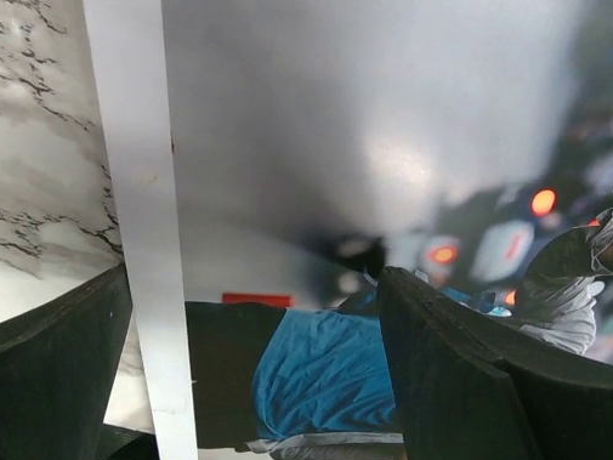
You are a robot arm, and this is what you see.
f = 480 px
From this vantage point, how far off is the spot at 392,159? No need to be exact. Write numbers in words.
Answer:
Fourteen centimetres
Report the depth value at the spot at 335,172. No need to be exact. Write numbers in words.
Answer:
Fourteen centimetres
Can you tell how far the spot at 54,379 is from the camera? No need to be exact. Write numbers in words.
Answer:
Nine centimetres
